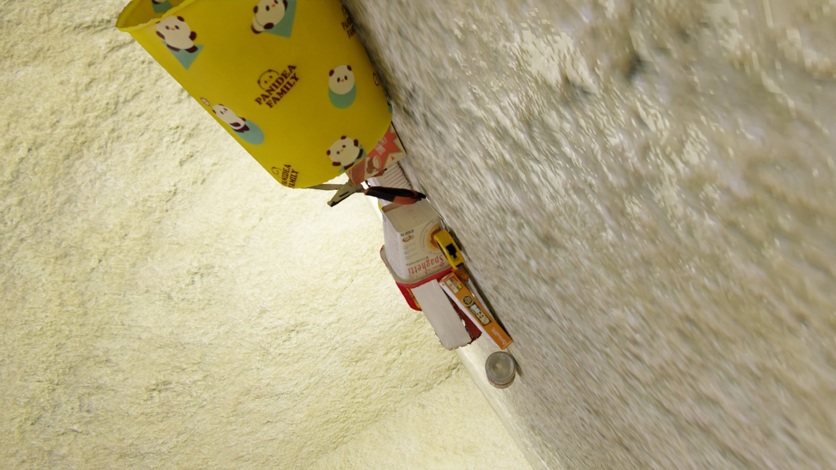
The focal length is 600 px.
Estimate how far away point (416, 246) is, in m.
0.94
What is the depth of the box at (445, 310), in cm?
115.1
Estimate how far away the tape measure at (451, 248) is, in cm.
93.5
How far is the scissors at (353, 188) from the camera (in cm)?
93.6
